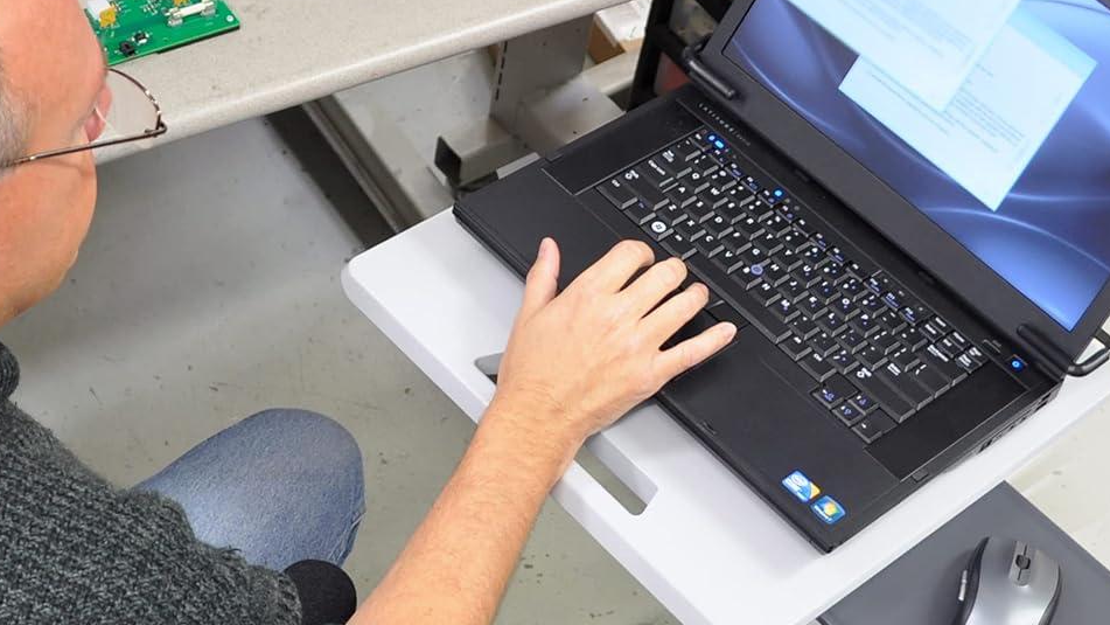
| the laptop keyboard length (meters) | 0.25 |
